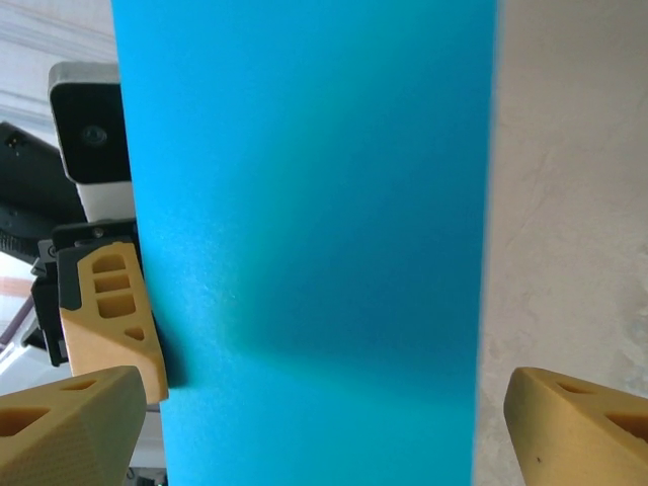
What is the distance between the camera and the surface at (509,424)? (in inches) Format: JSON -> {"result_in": 3.7}
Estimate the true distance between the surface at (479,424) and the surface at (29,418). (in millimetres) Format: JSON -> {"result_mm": 347}
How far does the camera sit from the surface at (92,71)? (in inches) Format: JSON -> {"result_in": 5.8}
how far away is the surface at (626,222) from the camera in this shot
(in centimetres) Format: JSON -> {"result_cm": 25.2}
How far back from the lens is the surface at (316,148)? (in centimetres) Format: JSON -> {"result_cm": 8.4}
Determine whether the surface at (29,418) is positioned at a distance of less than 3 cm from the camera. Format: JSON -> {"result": false}
